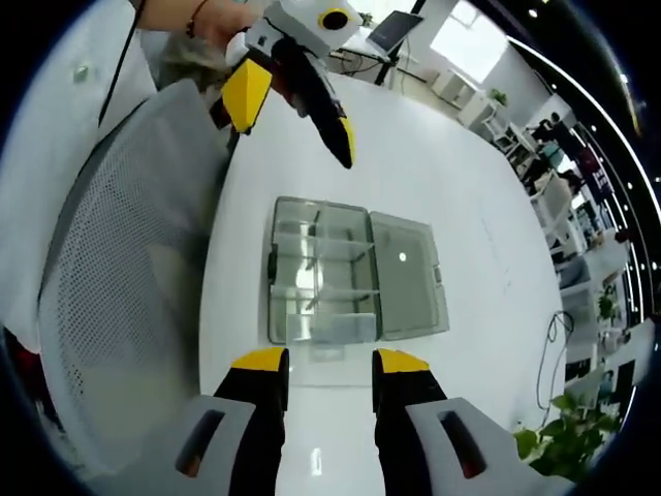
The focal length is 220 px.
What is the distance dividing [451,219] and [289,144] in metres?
0.35

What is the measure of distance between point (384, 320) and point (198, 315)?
223 millimetres

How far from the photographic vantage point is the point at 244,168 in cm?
30.4

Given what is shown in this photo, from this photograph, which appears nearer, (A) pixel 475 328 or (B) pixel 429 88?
(A) pixel 475 328

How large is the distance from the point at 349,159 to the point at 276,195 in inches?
5.52

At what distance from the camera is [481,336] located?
1.022 feet

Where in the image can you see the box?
[320,310]

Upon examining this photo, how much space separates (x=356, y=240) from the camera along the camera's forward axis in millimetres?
290

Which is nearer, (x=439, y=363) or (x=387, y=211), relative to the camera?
(x=439, y=363)

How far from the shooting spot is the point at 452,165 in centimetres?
50.7

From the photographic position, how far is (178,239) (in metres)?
0.22

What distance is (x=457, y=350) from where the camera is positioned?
0.29m

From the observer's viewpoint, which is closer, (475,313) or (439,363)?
(439,363)

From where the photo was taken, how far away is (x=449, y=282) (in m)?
0.33

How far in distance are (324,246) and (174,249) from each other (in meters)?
0.18

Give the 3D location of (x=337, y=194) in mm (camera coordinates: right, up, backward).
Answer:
(9, 90, -333)

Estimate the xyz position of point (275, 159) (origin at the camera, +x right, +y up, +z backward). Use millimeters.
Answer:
(-92, 153, -328)

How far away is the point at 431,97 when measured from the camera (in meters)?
3.02
